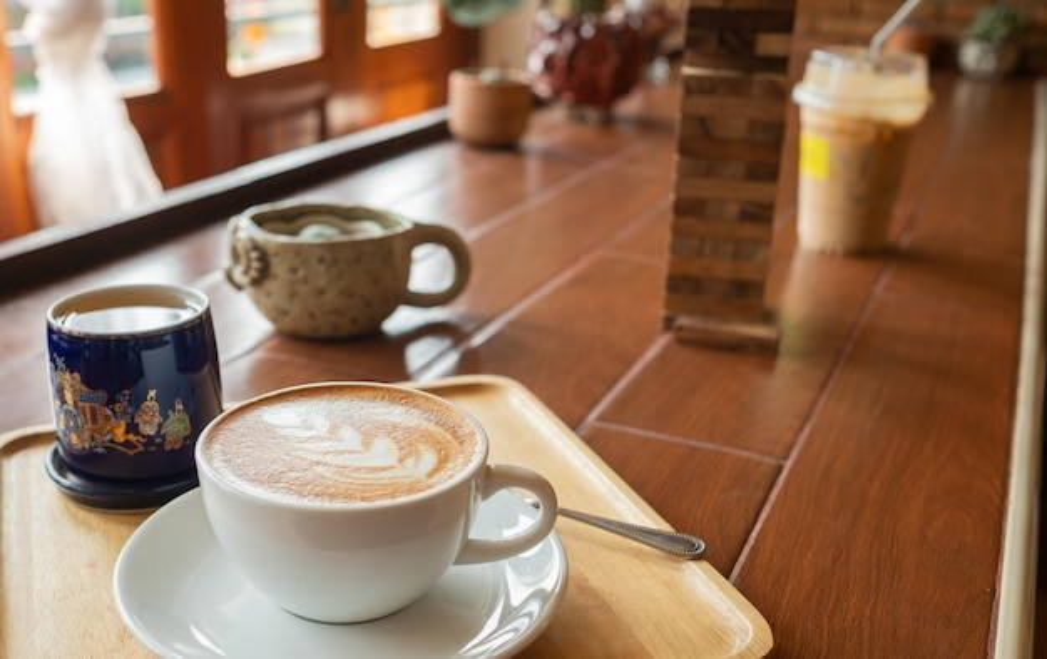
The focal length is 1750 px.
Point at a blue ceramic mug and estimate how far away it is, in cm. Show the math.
Pixel: (131, 383)
Edges: (121, 502), (146, 285)
Size in the image = sqrt((146 - 121)^2 + (502 - 285)^2) = 218 px
Physical size ≈ 9.2 cm
Depth = focal length * physical size / size in the image = 1750 * 9.2 / 218 = 73.9 cm
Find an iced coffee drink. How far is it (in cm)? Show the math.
Pixel: (855, 144)
Edges: (833, 253), (865, 51)
Size in the image = sqrt((865 - 833)^2 + (253 - 51)^2) = 205 px
Physical size ≈ 13.2 cm
Depth = focal length * physical size / size in the image = 1750 * 13.2 / 205 = 112.7 cm
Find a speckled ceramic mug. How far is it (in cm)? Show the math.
Pixel: (335, 266)
Edges: (228, 263), (469, 270)
Size in the image = sqrt((469 - 228)^2 + (270 - 263)^2) = 241 px
Physical size ≈ 12.7 cm
Depth = focal length * physical size / size in the image = 1750 * 12.7 / 241 = 92.2 cm
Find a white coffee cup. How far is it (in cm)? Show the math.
Pixel: (353, 495)
Edges: (203, 485), (554, 505)
Size in the image = sqrt((554 - 203)^2 + (505 - 485)^2) = 352 px
Physical size ≈ 12.8 cm
Depth = focal length * physical size / size in the image = 1750 * 12.8 / 352 = 63.6 cm
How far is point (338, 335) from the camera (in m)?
0.94
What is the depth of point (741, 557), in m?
0.74
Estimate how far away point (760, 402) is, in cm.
89.1
